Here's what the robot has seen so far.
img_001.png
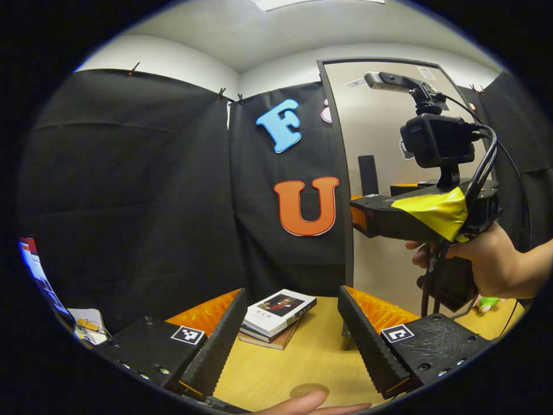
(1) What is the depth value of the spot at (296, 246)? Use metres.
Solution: The spot at (296, 246) appears at a camera distance of 0.813 metres.
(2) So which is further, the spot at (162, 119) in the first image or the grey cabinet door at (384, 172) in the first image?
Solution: Looking at the spot at (162, 119) in the first image and the grey cabinet door at (384, 172) in the first image, the one further back is the spot at (162, 119) in the first image.
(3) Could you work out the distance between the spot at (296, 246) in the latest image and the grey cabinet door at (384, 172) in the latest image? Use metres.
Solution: In the real scene, the spot at (296, 246) in the latest image and the grey cabinet door at (384, 172) in the latest image are separated by 0.600 metres, point to point.
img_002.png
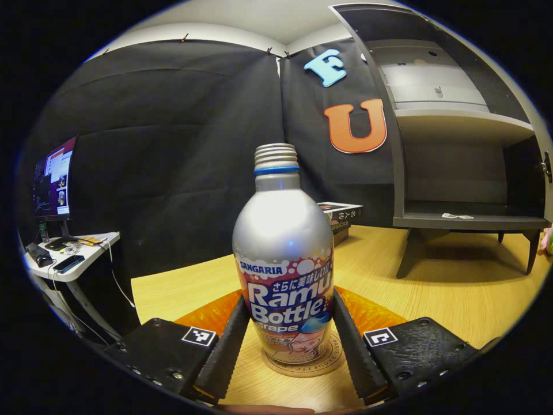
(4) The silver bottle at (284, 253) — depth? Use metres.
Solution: The camera's distance to the silver bottle at (284, 253) comes out to 0.090 metres.
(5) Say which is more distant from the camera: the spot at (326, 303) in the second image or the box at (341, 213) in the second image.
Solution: Out of the spot at (326, 303) in the second image and the box at (341, 213) in the second image, the one further from the camera is the box at (341, 213) in the second image.
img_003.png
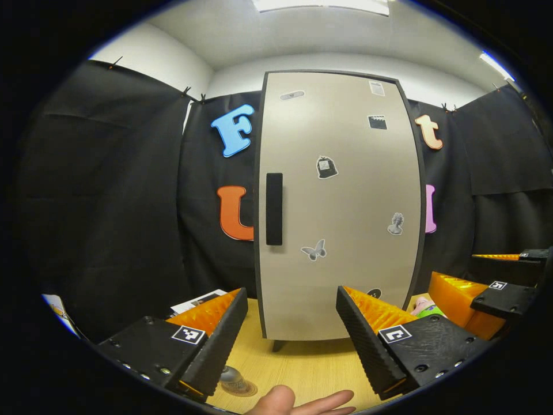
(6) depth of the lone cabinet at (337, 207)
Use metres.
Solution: The camera's distance to the lone cabinet at (337, 207) comes out to 0.302 metres.
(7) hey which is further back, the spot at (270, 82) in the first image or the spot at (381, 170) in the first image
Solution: Of the spot at (270, 82) in the first image and the spot at (381, 170) in the first image, the camera is farther from the spot at (270, 82) in the first image.
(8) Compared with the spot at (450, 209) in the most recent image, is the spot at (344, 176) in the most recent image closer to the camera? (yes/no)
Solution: yes
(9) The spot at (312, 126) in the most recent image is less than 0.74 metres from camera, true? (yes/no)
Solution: yes
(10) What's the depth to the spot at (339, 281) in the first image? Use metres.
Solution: The distance from the camera to the spot at (339, 281) in the first image is 0.712 metres.
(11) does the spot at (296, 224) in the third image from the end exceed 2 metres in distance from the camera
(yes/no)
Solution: no
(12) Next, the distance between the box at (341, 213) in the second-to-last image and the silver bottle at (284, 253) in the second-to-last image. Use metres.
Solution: Between the box at (341, 213) in the second-to-last image and the silver bottle at (284, 253) in the second-to-last image, the distance is 0.383 metres.
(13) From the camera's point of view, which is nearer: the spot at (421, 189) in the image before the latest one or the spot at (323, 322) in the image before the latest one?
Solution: Of the spot at (421, 189) in the image before the latest one and the spot at (323, 322) in the image before the latest one, nearest the camera position is the spot at (323, 322) in the image before the latest one.
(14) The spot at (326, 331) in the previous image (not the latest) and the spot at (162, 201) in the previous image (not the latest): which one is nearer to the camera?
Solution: In the comparison between the spot at (326, 331) in the previous image (not the latest) and the spot at (162, 201) in the previous image (not the latest), the closer to the camera is the spot at (326, 331) in the previous image (not the latest).
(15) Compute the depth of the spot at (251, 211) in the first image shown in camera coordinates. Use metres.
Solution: The spot at (251, 211) in the first image shown has a depth from the camera of 0.928 metres.
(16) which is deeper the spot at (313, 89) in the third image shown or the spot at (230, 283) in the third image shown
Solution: Between the spot at (313, 89) in the third image shown and the spot at (230, 283) in the third image shown, the object deeper in the scene is the spot at (230, 283) in the third image shown.
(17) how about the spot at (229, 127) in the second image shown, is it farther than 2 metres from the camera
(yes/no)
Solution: no
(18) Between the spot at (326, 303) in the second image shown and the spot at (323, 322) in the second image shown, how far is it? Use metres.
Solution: As the crow flies, the spot at (323, 322) in the second image shown to the spot at (326, 303) in the second image shown is 0.022 metres.
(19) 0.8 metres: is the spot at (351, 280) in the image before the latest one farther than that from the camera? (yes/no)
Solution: no
